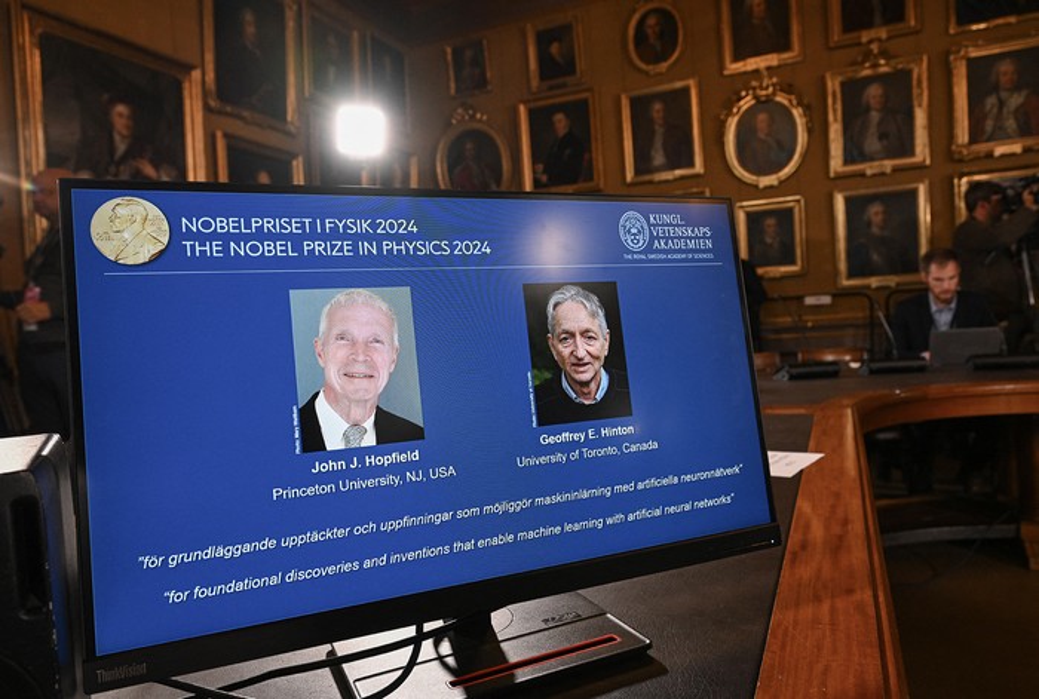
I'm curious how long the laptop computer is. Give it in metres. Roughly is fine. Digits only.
0.3
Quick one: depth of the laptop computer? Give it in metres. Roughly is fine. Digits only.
4.6
